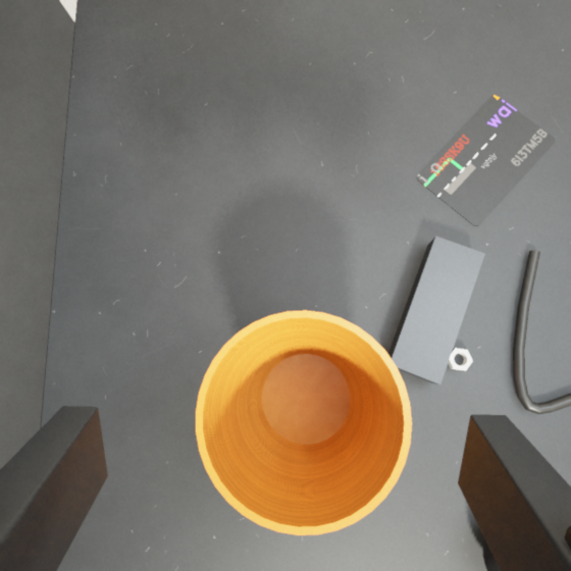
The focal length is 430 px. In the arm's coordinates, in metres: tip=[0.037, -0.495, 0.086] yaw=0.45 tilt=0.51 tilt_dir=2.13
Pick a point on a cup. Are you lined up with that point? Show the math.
Cup: at (303, 422)
Where the gripper would land: (301, 394)
Offset right in the image ≈ 0.002 m
Offset up in the image ≈ -0.017 m
Image right, in the arm's axes = (cos(yaw), sin(yaw)) = (cos(0.45), sin(0.45)) = (0.900, 0.435)
Image up, in the arm's axes = (-sin(yaw), cos(yaw)) = (-0.435, 0.900)
Move = offset right × image right + offset up × image up = 0.002 × (0.900, 0.435) + (-0.017) × (-0.435, 0.900) = (0.009, -0.014) m
Goal = tip + move = (0.037, -0.495) + (0.009, -0.014) = (0.046, -0.509) m
Distance to move = √(0.009² + (-0.014)²) = 0.017 m
Lined up (within 0.02 m)? 0.017 < 0.02, so yes
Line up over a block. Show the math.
Block: at (435, 309)
Where the gripper would land: (301, 394)
Offset right in the image ≈ 0.082 m
Offset up in the image ≈ 0.053 m
Image right, in the arm's axes = (cos(yaw), sin(yaw)) = (cos(0.45), sin(0.45)) = (0.900, 0.435)
Image up, in the arm's axes = (-sin(yaw), cos(yaw)) = (-0.435, 0.900)
Move = offset right × image right + offset up × image up = 0.082 × (0.900, 0.435) + 0.053 × (-0.435, 0.900) = (0.051, 0.083) m
Goal = tip + move = (0.037, -0.495) + (0.051, 0.083) = (0.088, -0.412) m
Distance to move = √(0.051² + 0.083²) = 0.097 m
Already lined up (within 0.02 m)? 0.097 ≥ 0.02, so no
